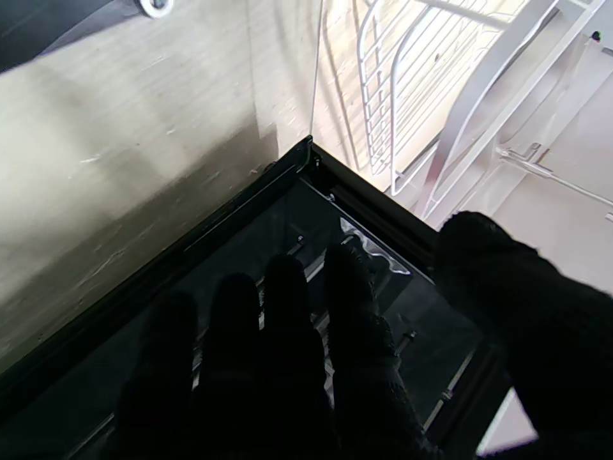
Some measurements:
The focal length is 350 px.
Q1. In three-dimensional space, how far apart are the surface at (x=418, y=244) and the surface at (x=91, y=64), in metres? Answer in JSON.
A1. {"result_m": 0.175}

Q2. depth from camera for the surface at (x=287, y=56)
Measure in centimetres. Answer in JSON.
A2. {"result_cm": 19.9}

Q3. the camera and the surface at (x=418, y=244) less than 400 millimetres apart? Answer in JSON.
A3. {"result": true}

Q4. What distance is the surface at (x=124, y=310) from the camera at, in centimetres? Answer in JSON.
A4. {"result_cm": 18.3}

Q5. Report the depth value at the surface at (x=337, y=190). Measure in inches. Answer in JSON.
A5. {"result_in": 8.8}

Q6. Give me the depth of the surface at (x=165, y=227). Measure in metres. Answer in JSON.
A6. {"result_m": 0.213}

